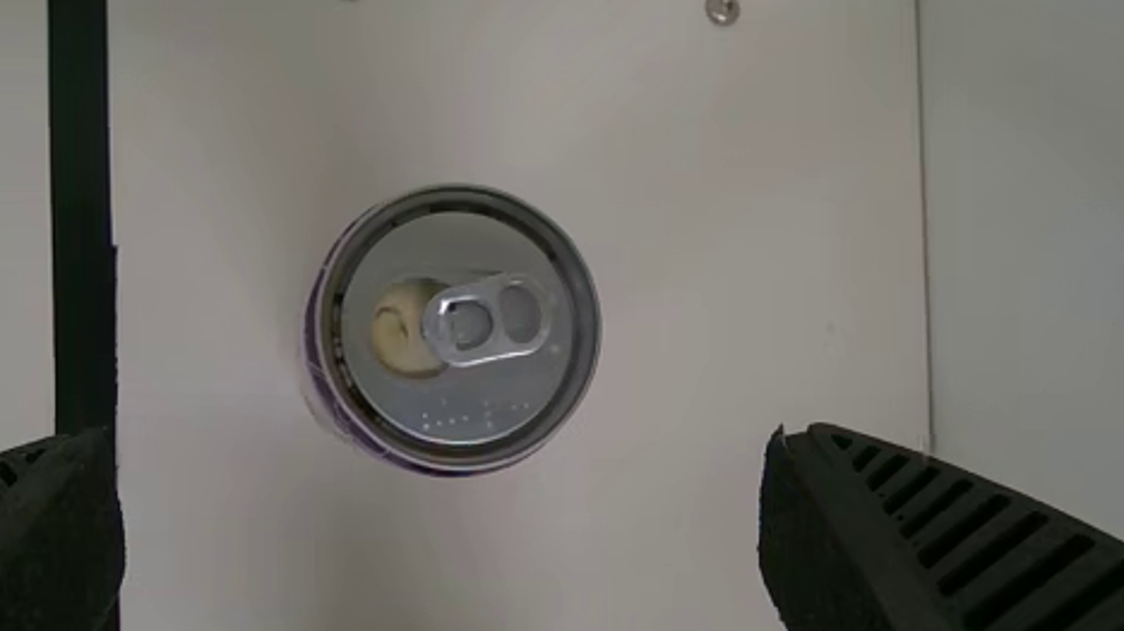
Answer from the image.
[request] Please work out how wide the can located at (450, 337) is.
a) 34mm b) 144mm c) 89mm d) 55mm
[reply] d)
[request] What distance separates the can located at (450, 337) from the camera?
a) 178mm b) 111mm
[reply] a)
